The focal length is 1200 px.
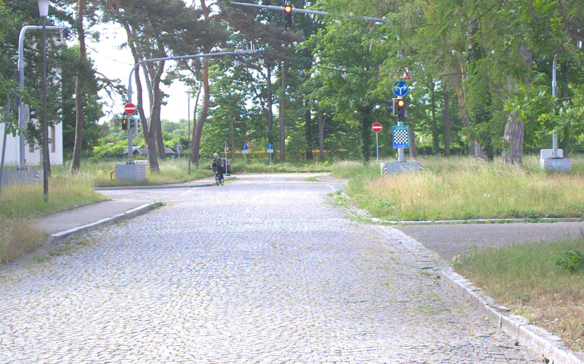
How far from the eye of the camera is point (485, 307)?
480 inches

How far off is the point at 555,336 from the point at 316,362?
2.06 meters

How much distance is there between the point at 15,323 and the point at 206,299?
2227 millimetres

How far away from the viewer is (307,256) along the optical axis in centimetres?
1759

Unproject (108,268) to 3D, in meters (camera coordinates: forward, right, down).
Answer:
(16.48, -2.52, 1.18)

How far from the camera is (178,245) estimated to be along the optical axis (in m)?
19.8

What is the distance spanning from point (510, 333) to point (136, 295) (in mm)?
4270

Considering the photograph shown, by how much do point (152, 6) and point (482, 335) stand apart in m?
61.1

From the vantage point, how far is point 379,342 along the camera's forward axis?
9.72m

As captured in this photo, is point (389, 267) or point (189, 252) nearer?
point (389, 267)

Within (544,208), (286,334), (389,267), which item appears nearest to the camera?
(286,334)

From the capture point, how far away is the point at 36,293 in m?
13.5

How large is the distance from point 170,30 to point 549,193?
132 feet

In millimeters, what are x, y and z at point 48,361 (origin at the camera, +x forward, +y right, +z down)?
(9092, -1837, 1345)

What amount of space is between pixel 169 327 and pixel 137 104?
5286 cm

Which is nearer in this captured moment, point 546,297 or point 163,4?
point 546,297

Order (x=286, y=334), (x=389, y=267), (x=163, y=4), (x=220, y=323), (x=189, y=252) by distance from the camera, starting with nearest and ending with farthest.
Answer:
(x=286, y=334)
(x=220, y=323)
(x=389, y=267)
(x=189, y=252)
(x=163, y=4)

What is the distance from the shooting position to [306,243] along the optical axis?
2005cm

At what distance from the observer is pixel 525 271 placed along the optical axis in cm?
1268

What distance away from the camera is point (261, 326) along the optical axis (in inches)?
415

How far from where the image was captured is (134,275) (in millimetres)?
15106

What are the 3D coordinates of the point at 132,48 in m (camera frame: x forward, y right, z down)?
(63.08, -8.38, -6.97)

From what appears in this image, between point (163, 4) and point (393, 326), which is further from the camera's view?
point (163, 4)
